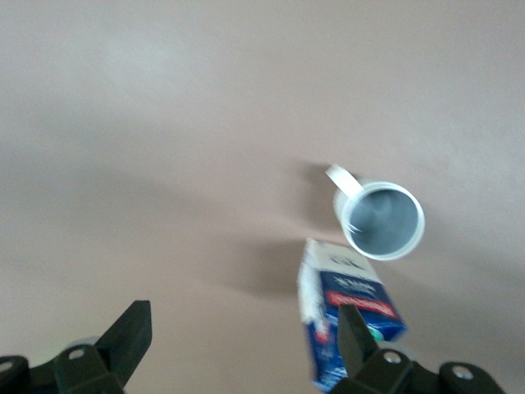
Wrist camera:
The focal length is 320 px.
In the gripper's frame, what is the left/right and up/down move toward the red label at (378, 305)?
11.4 centimetres to the right and 4.5 centimetres down.
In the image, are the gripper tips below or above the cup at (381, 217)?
Below.
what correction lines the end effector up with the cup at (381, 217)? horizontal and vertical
16.7 centimetres to the right and 1.6 centimetres up.
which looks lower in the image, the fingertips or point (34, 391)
Point (34, 391).
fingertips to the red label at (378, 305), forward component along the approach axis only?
Approximately 12.2 centimetres.
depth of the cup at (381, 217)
Approximately 42.8 centimetres.
